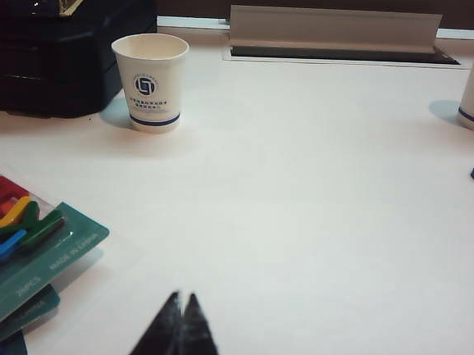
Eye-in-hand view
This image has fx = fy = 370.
1. Can you see if the paper cup @ (159, 104) is left of the fingertips?
Yes
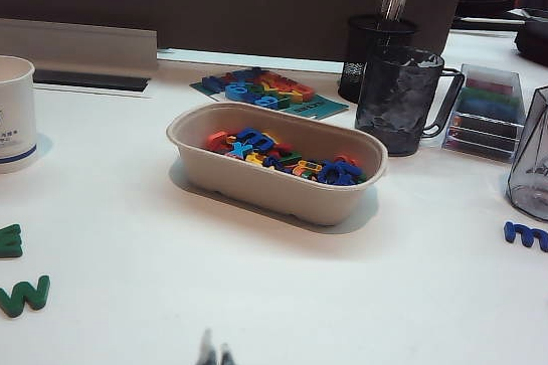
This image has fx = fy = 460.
2. Can you see if the beige tray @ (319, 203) is left of the fingertips?
No
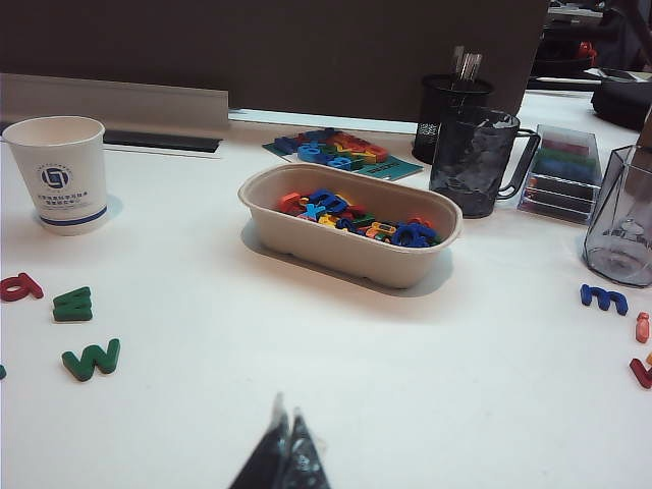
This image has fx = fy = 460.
3. Can you see if the beige tray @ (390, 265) is left of the fingertips?
No
